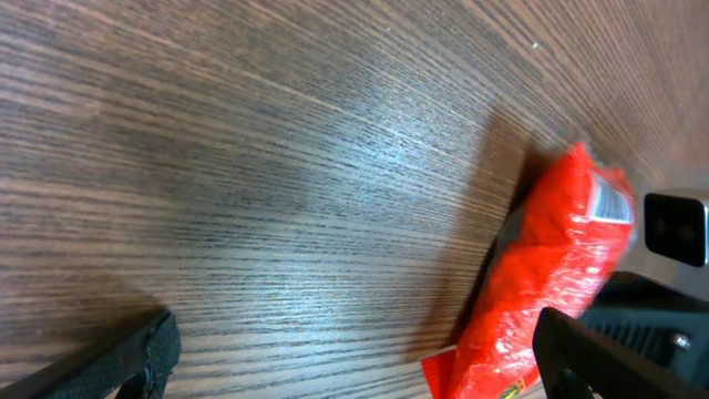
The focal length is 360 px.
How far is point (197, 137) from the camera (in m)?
0.085
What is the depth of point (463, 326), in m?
0.199
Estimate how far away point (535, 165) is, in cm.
17.9
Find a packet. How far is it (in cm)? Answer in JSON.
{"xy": [550, 276], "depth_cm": 16.2}
